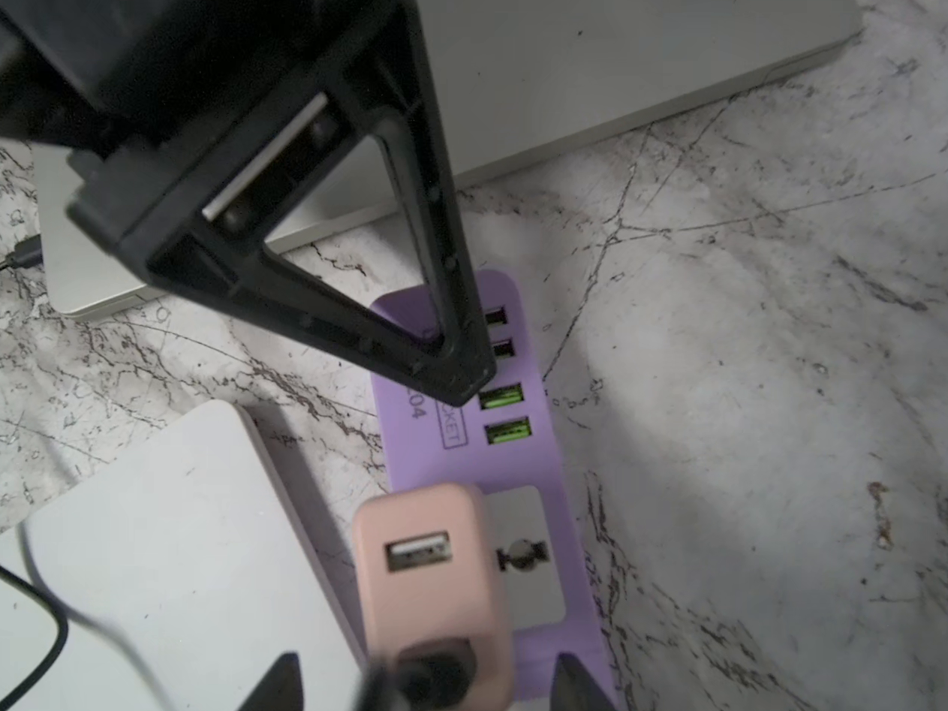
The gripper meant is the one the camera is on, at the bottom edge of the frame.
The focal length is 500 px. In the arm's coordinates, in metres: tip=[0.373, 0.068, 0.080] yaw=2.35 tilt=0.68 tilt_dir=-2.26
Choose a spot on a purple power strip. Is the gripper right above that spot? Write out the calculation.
Purple power strip: pixel (434, 438)
Where the gripper would land: (432, 690)
Offset right in the picture ≈ -0.003 m
Offset up in the picture ≈ 0.051 m
Picture right, in the arm's axes = (cos(yaw), sin(yaw)) = (cos(2.35), sin(2.35)) = (-0.703, 0.711)
Picture up, in the arm's axes = (-sin(yaw), cos(yaw)) = (-0.711, -0.703)
Move = offset right × picture right + offset up × picture up = -0.003 × (-0.703, 0.711) + 0.051 × (-0.711, -0.703) = (-0.034, -0.038) m
Goal = tip + move = (0.373, 0.068) + (-0.034, -0.038) = (0.339, 0.030) m
Distance to move = √((-0.034)² + (-0.038)²) = 0.051 m
Lined up (within 0.02 m)? 0.051 ≥ 0.02, so no
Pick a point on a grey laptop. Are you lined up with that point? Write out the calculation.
Grey laptop: pixel (569, 53)
Where the gripper would land: (432, 690)
Offset right in the picture ≈ 0.045 m
Offset up in the picture ≈ 0.185 m
Picture right, in the arm's axes = (cos(yaw), sin(yaw)) = (cos(2.35), sin(2.35)) = (-0.703, 0.711)
Picture up, in the arm's axes = (-sin(yaw), cos(yaw)) = (-0.711, -0.703)
Move = offset right × picture right + offset up × picture up = 0.045 × (-0.703, 0.711) + 0.185 × (-0.711, -0.703) = (-0.163, -0.098) m
Goal = tip + move = (0.373, 0.068) + (-0.163, -0.098) = (0.210, -0.030) m
Distance to move = √((-0.163)² + (-0.098)²) = 0.190 m
Lined up (within 0.02 m)? 0.190 ≥ 0.02, so no
